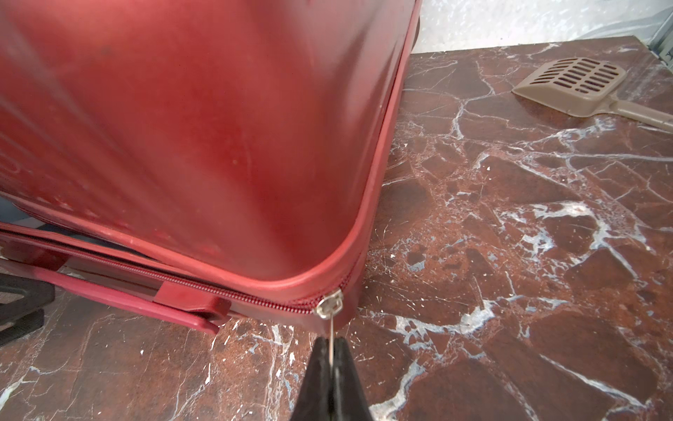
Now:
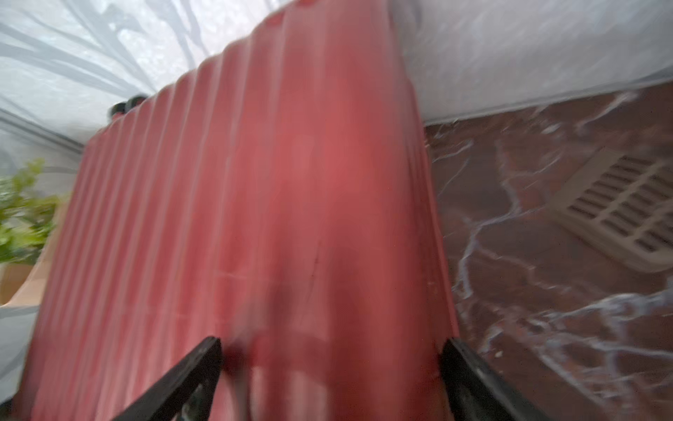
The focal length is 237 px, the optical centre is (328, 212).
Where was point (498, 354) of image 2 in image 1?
[488, 168]
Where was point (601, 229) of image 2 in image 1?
[554, 86]
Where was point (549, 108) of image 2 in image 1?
[509, 48]
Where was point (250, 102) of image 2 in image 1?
out of view
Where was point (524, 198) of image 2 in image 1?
[497, 87]
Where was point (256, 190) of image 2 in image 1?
out of view
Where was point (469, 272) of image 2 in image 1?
[461, 125]
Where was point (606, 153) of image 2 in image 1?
[547, 63]
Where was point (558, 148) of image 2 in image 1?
[517, 64]
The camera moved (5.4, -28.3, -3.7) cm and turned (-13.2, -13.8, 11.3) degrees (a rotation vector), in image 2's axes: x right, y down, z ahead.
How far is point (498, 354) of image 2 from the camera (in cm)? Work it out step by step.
Match in image 1: (488, 168)
Lens distortion: small, but non-square pixels can throw off triangulation
Estimated depth ≈ 24.4 cm
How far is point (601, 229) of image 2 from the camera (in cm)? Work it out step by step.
Match in image 1: (554, 86)
Lens distortion: small, but non-square pixels can throw off triangulation
Estimated depth ≈ 21.9 cm
